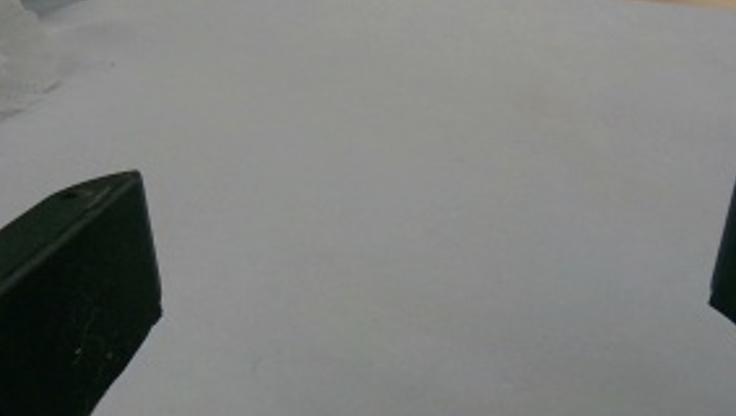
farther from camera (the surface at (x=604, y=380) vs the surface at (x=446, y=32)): the surface at (x=446, y=32)
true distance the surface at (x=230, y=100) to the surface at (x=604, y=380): 22.3 cm
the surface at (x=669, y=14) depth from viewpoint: 34.3 cm
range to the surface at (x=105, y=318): 7.7 cm
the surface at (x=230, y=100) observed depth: 29.7 cm
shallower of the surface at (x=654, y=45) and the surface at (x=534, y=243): the surface at (x=534, y=243)
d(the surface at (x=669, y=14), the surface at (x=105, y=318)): 37.4 cm
